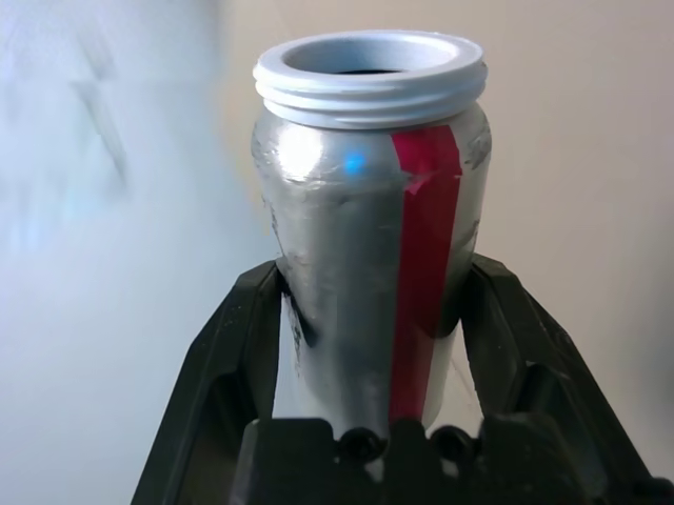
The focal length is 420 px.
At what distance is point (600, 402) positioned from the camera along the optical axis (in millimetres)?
68

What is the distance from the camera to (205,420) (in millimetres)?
72

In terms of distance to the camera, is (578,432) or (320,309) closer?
(578,432)

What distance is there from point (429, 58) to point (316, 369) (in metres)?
0.084

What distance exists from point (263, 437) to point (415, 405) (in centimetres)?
6.6

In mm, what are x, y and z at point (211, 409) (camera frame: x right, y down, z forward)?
(-23, 28, 74)

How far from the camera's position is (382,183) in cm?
7.6

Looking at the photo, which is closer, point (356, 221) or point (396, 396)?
point (356, 221)

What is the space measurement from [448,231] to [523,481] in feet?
0.157

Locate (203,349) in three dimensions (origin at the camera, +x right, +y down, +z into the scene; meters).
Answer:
(-0.028, 0.019, 0.084)

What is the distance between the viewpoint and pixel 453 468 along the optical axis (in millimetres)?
55

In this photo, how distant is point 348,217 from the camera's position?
8.0 centimetres

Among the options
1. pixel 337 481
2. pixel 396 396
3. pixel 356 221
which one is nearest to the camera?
pixel 337 481

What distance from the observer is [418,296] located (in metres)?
0.094

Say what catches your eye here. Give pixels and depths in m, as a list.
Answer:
- uncapped bottle [369,210]: 0.079 m

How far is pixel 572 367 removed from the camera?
7.4 centimetres

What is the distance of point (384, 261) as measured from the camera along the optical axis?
86mm

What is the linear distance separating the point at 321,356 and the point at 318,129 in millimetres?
59
